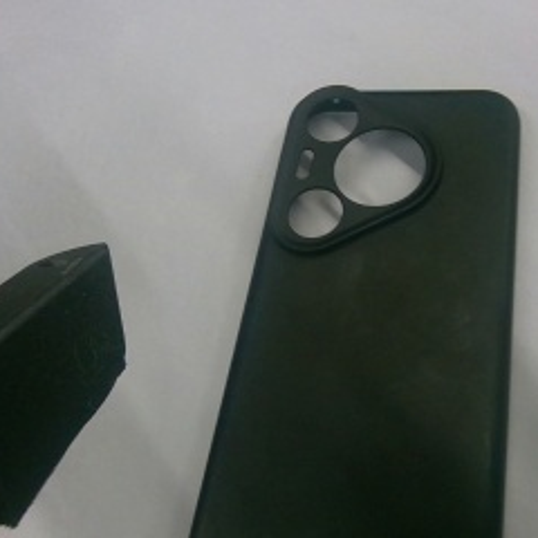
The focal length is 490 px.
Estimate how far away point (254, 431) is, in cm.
13.3
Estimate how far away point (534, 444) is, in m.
0.13
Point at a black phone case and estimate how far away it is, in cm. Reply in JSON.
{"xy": [359, 440], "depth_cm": 12.6}
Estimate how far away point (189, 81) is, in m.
0.20
